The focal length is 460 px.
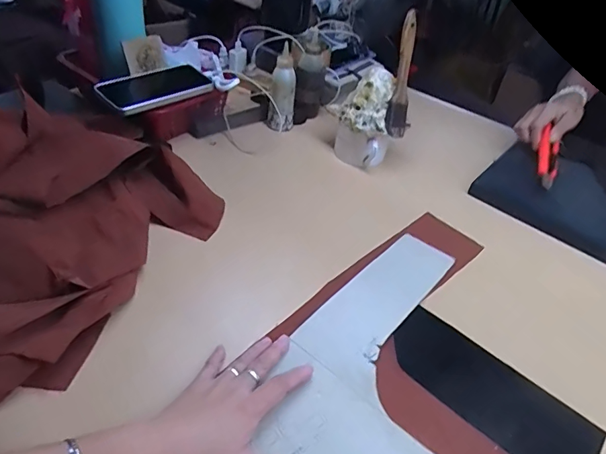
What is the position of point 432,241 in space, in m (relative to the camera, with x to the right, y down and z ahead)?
(0.173, 0.019, 0.614)

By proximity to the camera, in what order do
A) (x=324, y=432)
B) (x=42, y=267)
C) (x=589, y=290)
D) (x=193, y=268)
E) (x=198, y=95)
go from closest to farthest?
(x=324, y=432) < (x=42, y=267) < (x=193, y=268) < (x=589, y=290) < (x=198, y=95)

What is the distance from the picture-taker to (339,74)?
0.840 meters

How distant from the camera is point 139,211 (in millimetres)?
559

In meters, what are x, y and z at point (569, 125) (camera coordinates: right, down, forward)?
(0.416, -0.158, 0.718)

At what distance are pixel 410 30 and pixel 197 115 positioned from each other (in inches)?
13.33

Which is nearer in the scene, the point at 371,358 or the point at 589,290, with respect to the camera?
the point at 371,358

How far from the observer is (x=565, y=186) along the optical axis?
0.674 meters

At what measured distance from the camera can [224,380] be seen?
0.415 metres

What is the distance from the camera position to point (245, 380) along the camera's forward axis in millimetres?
416

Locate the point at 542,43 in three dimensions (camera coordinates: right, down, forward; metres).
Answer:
(1.023, -0.782, 1.964)

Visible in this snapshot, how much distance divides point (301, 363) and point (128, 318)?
18.4 cm

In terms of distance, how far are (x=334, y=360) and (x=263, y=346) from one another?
7.2cm

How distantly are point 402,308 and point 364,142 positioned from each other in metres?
0.287

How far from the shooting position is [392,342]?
1.579ft

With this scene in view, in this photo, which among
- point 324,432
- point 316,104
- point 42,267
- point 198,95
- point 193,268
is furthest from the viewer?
point 316,104

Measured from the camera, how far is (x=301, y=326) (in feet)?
1.595

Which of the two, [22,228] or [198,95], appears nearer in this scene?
[22,228]

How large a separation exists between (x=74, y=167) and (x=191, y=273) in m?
0.186

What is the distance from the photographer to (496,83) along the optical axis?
2.064 m

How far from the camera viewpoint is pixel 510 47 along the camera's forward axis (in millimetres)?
2133

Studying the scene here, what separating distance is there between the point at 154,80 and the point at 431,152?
0.453 m

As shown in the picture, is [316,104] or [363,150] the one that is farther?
[316,104]
